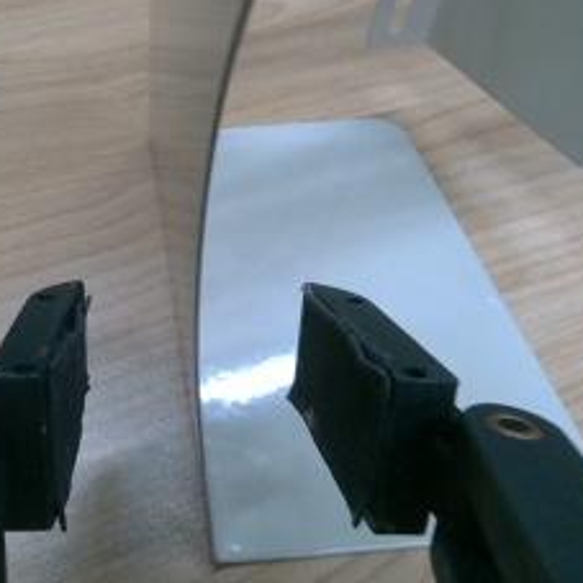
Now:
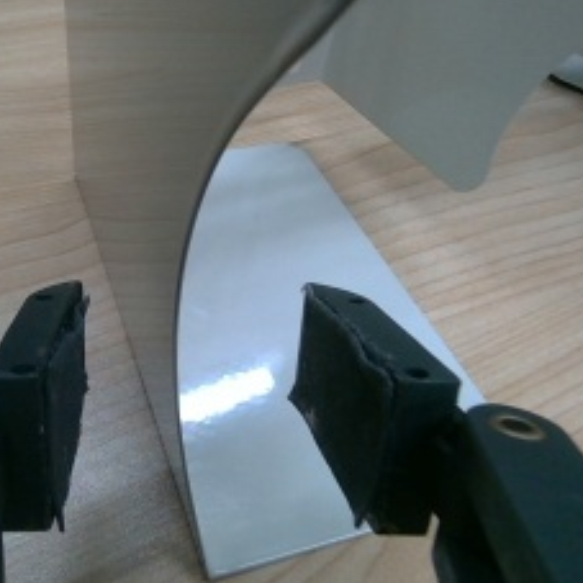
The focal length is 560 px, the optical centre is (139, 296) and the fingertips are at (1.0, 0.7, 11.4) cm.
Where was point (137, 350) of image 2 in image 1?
[182, 330]
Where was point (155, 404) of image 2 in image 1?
[191, 390]
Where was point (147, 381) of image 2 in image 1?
[187, 365]
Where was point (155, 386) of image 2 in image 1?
[191, 372]
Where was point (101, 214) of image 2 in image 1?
[140, 189]
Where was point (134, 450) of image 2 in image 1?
[170, 438]
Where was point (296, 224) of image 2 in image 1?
[371, 204]
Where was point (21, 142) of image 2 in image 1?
[57, 114]
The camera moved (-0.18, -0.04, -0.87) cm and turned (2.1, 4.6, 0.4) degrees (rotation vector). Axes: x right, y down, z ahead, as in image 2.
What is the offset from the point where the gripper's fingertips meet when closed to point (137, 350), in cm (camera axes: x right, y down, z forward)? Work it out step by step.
Same point in image 1: (182, 330)
Lens distortion: small
Corrected for the turn = (182, 330) rotated by (-2.1, -4.6, -0.4) degrees = (137, 350)
Shift in x = 137 - 137 = 0 px, too small to triangulate
Depth by eye: about 14.0 cm
Right of the camera = (x - centre x) * depth / focal length = (137 - 139) * 14.0 / 560 = -0.1 cm
Down from the camera = (y - centre y) * depth / focal length = (350 - 296) * 14.0 / 560 = 1.4 cm
From the fingertips = (right, down, depth) - fingertips = (-0.1, 1.4, 14.0) - (1.0, 0.7, 11.4) = (-1.1, 0.7, 2.6) cm
If I closed now, would that point be between the fingertips? no
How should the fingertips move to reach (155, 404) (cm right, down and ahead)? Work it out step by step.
Same point in image 1: (191, 390)
Lens distortion: small
Corrected for the turn = (191, 390) rotated by (-2.1, -4.6, -0.4) degrees = (147, 411)
Shift in x = 147 - 155 = -8 px, too small to triangulate
Depth by eye: about 13.1 cm
Right of the camera = (x - centre x) * depth / focal length = (155 - 139) * 13.1 / 560 = 0.4 cm
Down from the camera = (y - centre y) * depth / focal length = (404 - 296) * 13.1 / 560 = 2.5 cm
From the fingertips = (right, down, depth) - fingertips = (0.4, 2.5, 13.1) - (1.0, 0.7, 11.4) = (-0.6, 1.8, 1.7) cm
If I closed now, would that point be between the fingertips? no
